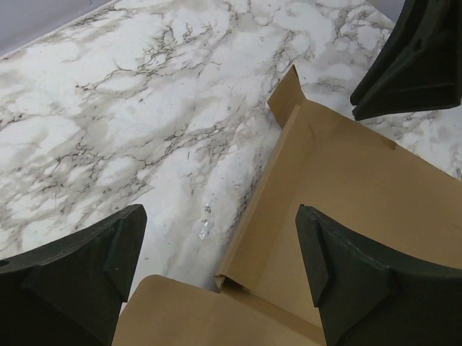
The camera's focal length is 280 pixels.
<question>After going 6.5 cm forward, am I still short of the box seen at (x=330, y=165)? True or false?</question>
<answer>true</answer>
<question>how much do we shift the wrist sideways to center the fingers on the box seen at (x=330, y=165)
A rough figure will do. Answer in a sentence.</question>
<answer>To line the gripper up with the box seen at (x=330, y=165), it needs to move 12 cm to the right.</answer>
